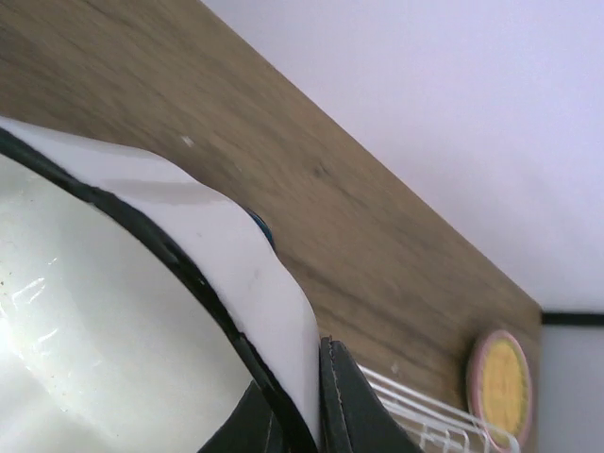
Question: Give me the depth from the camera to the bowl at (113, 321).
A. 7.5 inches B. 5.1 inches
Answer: B

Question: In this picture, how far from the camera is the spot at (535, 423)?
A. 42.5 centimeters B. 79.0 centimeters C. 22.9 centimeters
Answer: B

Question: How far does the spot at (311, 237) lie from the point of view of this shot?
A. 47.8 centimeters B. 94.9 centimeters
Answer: A

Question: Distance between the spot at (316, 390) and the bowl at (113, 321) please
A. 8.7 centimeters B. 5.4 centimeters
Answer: A

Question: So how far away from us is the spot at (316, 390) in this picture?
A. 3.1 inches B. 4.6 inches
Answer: A

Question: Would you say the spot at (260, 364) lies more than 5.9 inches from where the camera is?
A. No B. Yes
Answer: A

